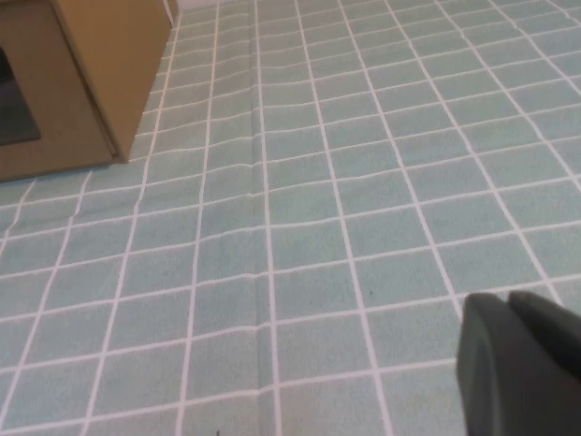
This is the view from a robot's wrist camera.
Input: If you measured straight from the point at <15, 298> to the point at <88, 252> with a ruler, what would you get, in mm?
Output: approx 52 millimeters
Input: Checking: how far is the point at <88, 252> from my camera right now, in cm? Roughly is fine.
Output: I'd say 38 centimeters.
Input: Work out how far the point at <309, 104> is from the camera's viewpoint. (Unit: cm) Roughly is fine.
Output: The depth is 48 centimeters.
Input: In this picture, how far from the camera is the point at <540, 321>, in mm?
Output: Maybe 98 millimeters.
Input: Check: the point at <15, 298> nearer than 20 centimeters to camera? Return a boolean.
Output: False
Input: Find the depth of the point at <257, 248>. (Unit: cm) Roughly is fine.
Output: It's roughly 35 centimeters from the lens.
